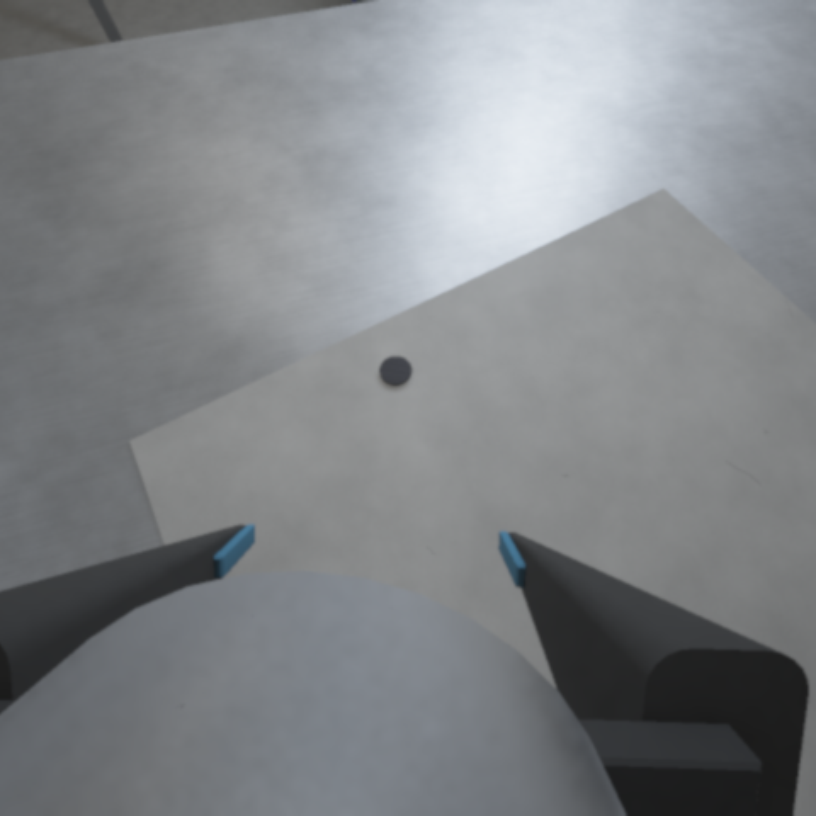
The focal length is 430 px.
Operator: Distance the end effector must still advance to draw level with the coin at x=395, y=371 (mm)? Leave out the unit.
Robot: 128
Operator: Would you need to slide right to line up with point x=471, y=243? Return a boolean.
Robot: True
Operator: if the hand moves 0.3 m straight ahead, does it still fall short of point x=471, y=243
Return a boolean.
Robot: False
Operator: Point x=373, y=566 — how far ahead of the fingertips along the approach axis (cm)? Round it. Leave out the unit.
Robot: 8
